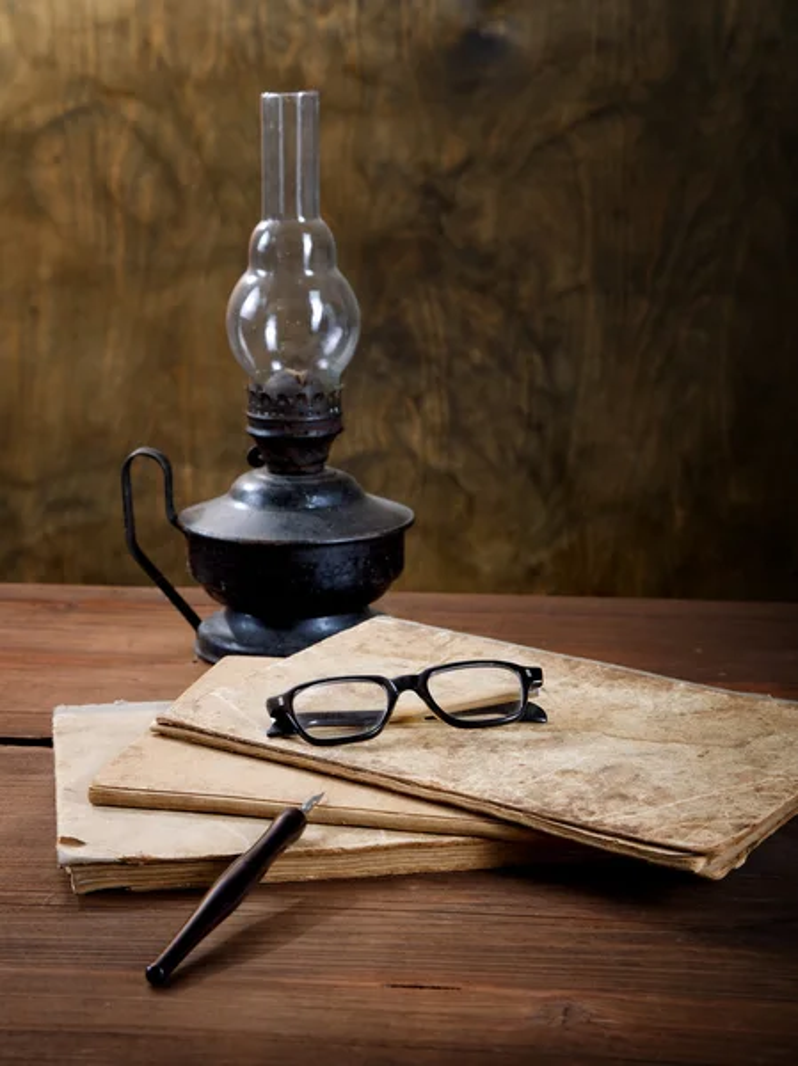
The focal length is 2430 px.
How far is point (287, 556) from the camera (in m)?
1.386
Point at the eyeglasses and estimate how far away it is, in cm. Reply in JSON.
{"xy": [381, 695], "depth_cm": 122.1}
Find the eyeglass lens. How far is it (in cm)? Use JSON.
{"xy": [477, 692], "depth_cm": 122.4}
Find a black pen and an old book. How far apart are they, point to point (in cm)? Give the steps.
Black pen: pixel (231, 889), depth ~ 105.1 cm
Old book: pixel (214, 835), depth ~ 110.1 cm
Difference in the image plane ~ 2.0 cm
Depth difference = 110.1 - 105.1 = 5.0 cm
Straight-line distance = sqrt(difference in the image plane**2 + depth difference**2) = sqrt(2.0**2 + 5.0**2) = 5.4 cm
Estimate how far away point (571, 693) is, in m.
1.248
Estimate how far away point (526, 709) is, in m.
1.205
